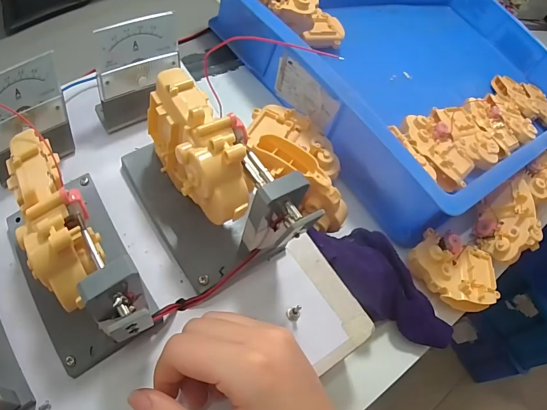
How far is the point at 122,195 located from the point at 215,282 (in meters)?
0.095

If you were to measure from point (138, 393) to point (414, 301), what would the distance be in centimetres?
24.1

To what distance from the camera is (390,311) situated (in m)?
0.305

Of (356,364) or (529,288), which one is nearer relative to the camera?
(356,364)

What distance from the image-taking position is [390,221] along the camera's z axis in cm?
37.3

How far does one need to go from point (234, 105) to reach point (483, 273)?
33.0 cm

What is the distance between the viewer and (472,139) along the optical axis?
1.463ft

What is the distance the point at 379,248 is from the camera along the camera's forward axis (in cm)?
33.0

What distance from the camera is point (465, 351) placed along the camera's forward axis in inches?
43.23

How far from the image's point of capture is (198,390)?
19.2 cm

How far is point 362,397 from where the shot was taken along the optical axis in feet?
0.956

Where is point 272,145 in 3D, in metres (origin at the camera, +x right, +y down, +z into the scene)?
(-0.002, -0.048, 0.317)

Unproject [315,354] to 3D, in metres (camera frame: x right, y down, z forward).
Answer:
(0.026, 0.095, 0.235)

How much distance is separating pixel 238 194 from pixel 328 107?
212 mm

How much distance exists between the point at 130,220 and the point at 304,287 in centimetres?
12.8

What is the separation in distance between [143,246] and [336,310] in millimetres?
136

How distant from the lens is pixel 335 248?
0.959 ft

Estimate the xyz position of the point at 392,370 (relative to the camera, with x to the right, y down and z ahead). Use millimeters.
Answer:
(102, 144, 309)

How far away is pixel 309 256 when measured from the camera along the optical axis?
272mm
